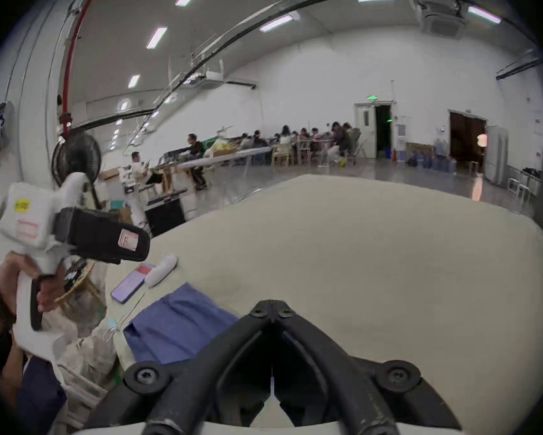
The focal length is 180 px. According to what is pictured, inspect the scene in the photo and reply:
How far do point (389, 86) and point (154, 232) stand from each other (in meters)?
7.401

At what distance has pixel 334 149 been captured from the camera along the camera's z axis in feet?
14.015

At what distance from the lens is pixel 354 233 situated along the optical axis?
53.7 centimetres

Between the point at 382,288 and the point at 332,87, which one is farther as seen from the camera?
the point at 332,87

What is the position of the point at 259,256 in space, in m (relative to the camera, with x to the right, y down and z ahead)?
(-0.034, 0.108, 0.497)

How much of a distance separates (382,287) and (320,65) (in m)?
7.959

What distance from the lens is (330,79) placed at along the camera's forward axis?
533.9 cm

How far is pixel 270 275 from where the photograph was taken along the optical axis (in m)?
0.417

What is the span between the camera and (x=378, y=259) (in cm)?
40.4

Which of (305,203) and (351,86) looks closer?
(305,203)

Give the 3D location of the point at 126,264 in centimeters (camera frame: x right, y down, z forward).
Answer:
(-50.9, 16.2, 48.9)

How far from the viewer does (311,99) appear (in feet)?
20.146

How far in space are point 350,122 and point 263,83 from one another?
4.451m

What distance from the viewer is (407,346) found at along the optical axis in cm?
18.9

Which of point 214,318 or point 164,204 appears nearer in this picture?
point 214,318

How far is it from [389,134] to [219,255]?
7.078 meters

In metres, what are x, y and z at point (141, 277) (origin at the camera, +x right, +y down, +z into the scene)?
(-0.373, 0.169, 0.414)

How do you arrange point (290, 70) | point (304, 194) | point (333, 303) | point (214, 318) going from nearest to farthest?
point (214, 318)
point (333, 303)
point (304, 194)
point (290, 70)

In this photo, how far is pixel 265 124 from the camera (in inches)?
311.76

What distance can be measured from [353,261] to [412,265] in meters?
0.162

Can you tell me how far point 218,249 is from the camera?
0.553 meters

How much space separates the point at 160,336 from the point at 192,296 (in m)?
0.106

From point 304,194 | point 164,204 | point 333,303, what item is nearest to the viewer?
point 333,303
